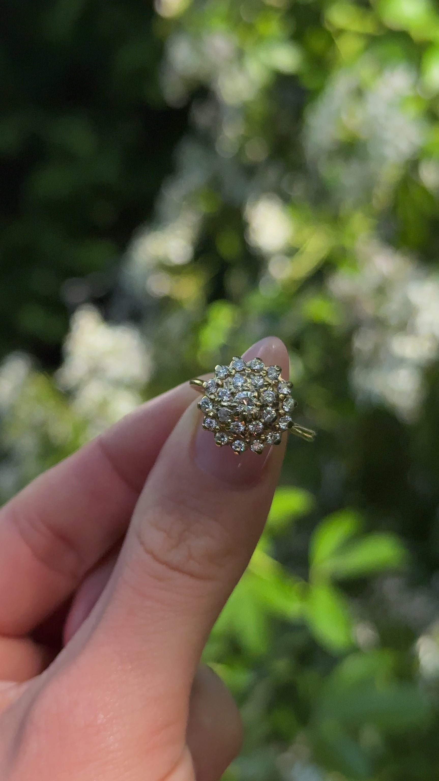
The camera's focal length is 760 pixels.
Question: Give me a length estimate for the diamond cluster ring at [248, 406]. No need to be exact.
Answer: Best guess, 0.02 metres.

Question: I'd like the distance from the camera to the diamond cluster ring at [248, 406]. No need to be exact.
Answer: Roughly 0.11 metres from the viewpoint.

